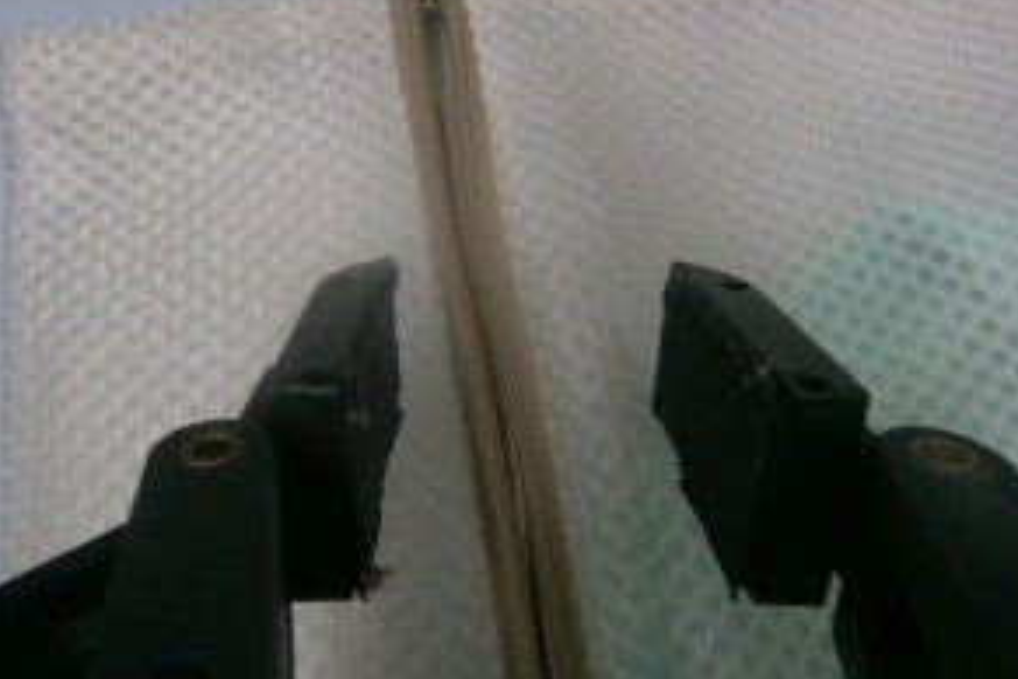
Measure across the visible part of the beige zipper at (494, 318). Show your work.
Actual size ~ 1.3 cm
Edge pixels: (448, 327), (520, 314)
Size in the image = sqrt((520 - 448)**2 + (327 - 314)**2) = 73 px
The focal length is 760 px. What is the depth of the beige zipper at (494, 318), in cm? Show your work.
Distance = focal length * actual size / size in the image = 760 * 1.3 / 73 = 13.5 cm
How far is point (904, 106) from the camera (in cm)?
15.2
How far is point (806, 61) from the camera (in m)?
0.15
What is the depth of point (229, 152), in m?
0.14
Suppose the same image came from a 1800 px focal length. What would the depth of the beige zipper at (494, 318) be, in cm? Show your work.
Distance = focal length * actual size / size in the image = 1800 * 1.3 / 73 = 32.1 cm
